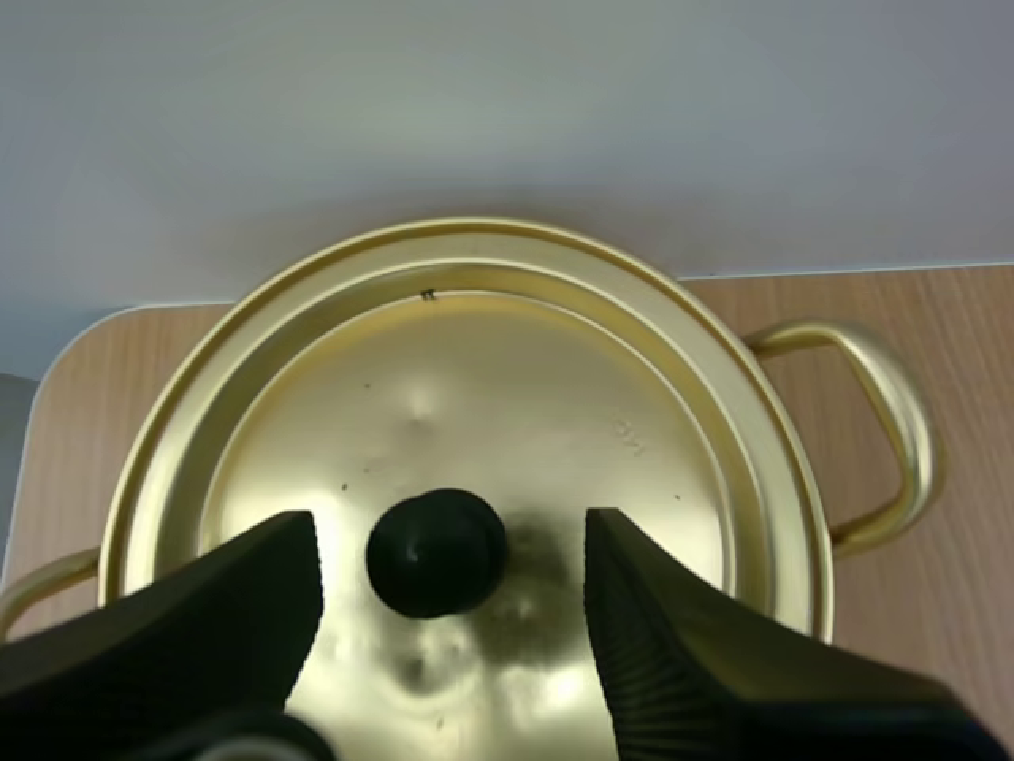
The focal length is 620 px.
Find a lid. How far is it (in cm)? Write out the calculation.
Pixel: (325, 400)
Opposite edges: (119, 489), (811, 489)
Size in the image = 811 - 119 = 692 px
Real size: about 17.2 cm
Distance = focal length * real size / size in the image = 620 * 17.2 / 692 = 15.4 cm
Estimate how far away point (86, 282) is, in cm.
22.9
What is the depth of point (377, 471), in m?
0.161
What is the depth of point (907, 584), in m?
0.205
